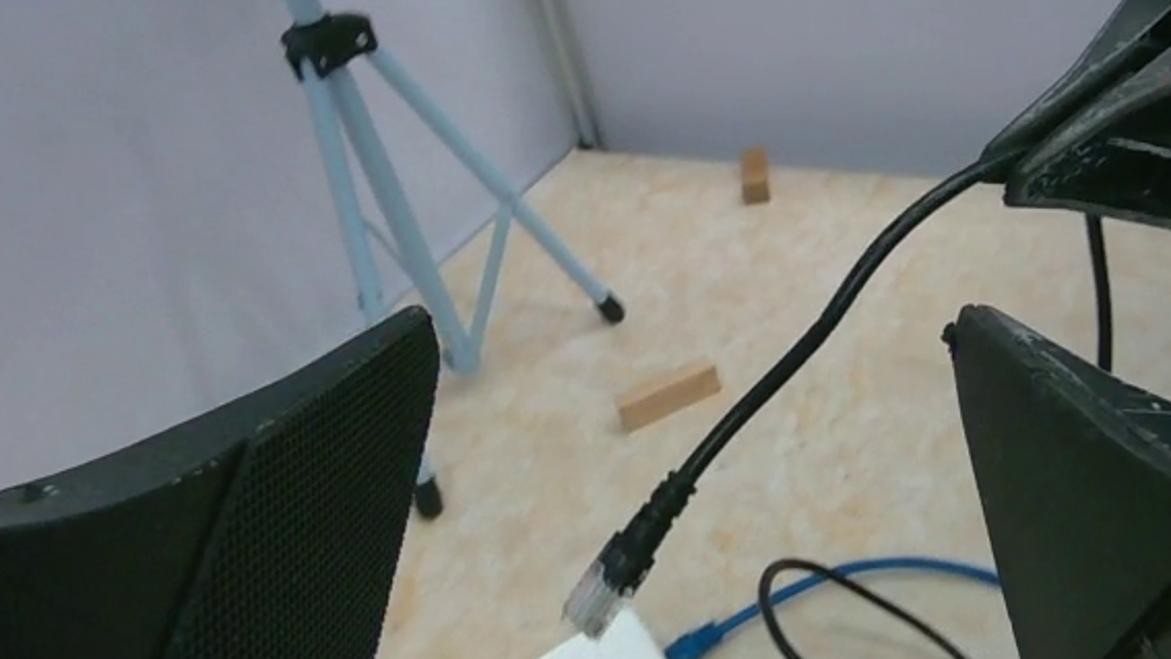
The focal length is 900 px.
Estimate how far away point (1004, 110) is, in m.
0.831
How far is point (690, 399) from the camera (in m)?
0.646
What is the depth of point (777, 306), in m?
0.722
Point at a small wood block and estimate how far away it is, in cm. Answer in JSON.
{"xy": [756, 191], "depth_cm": 86.6}
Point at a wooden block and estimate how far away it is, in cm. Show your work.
Position in the image: (684, 387)
Opposite edges: (619, 417), (715, 372)
Size in pixels = √((715 - 619)² + (417 - 372)²) = 106 px
True size ≈ 7.5 cm
Distance = focal length × true size / size in pixels = 900 × 7.5 / 106 = 63.7 cm
